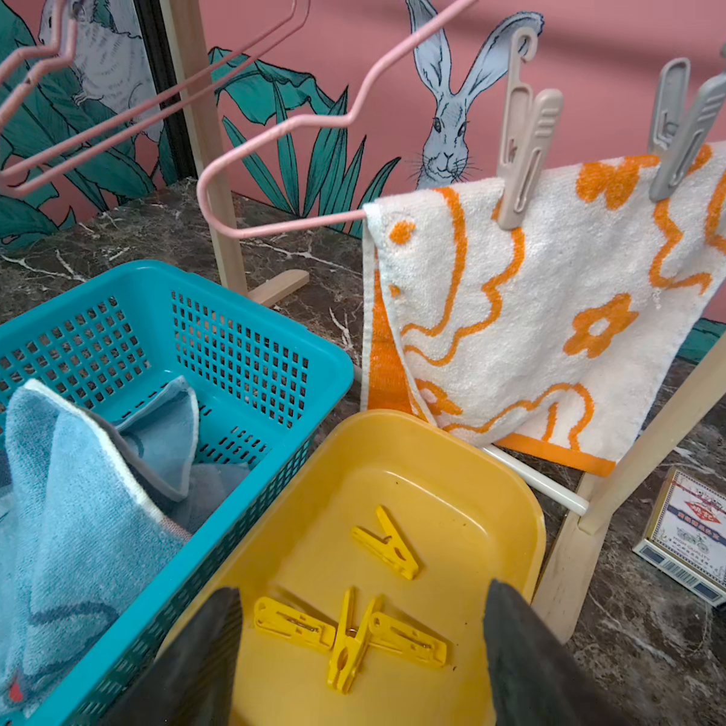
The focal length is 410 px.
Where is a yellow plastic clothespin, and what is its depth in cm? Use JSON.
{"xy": [284, 621], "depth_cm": 26.5}
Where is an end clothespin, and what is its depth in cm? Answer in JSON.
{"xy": [674, 137], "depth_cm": 20.3}
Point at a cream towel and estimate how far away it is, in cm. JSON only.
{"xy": [529, 326], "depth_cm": 25.6}
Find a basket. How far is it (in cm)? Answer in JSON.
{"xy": [146, 323], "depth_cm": 40.9}
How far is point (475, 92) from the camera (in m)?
0.504
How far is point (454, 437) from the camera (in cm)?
31.6
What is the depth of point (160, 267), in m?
0.386
